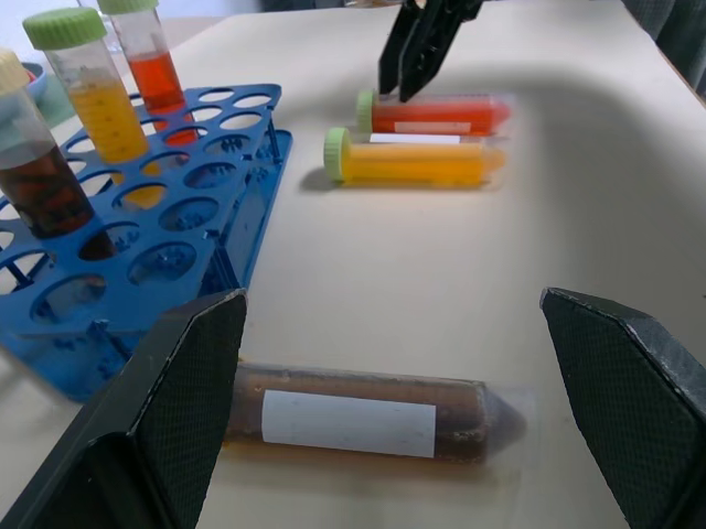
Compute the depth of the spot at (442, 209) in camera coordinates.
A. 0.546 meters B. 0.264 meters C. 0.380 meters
B. 0.264 meters
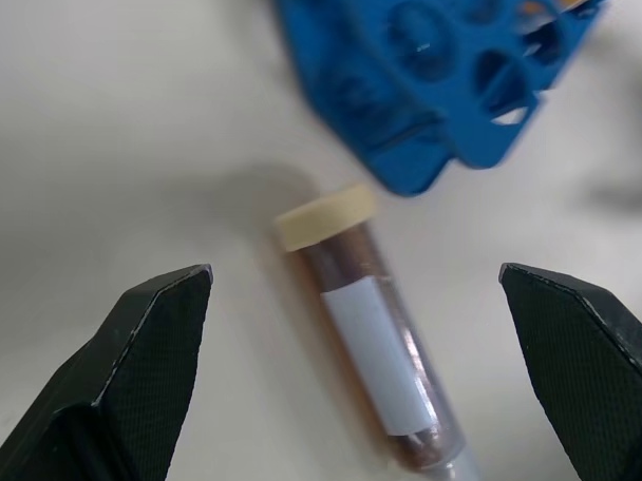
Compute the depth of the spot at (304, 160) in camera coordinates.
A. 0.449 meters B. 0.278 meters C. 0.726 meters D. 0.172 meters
D. 0.172 meters
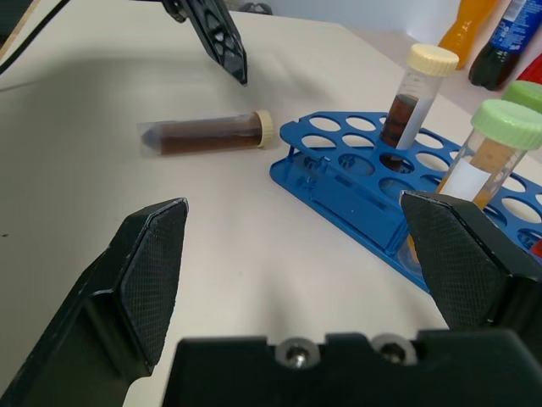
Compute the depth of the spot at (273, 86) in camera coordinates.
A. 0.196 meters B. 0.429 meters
B. 0.429 meters
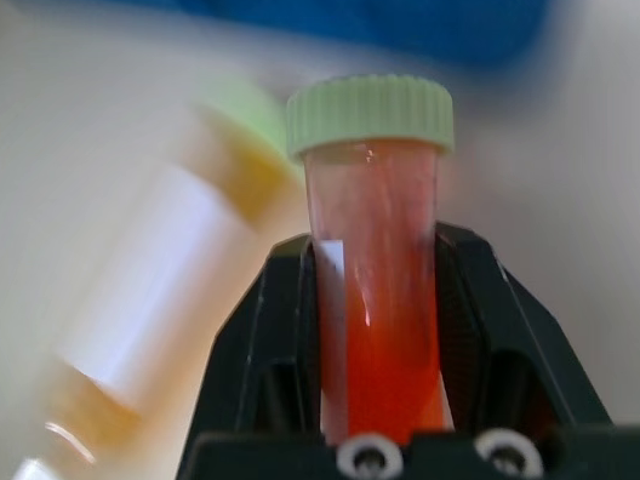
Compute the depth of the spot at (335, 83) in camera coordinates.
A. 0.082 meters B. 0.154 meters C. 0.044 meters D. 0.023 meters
A. 0.082 meters
